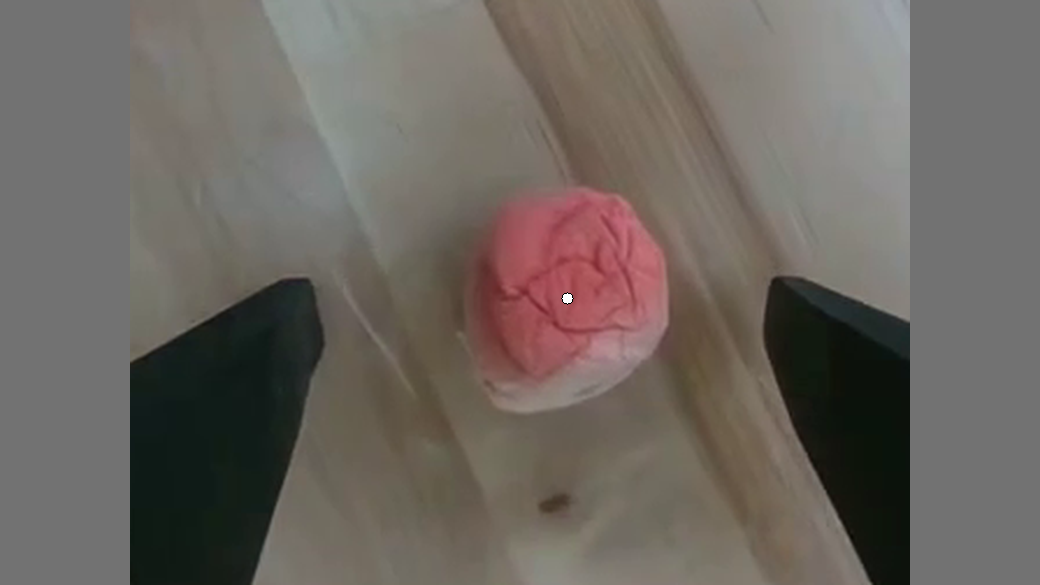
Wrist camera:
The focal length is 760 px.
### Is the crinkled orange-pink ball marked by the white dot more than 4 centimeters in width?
no

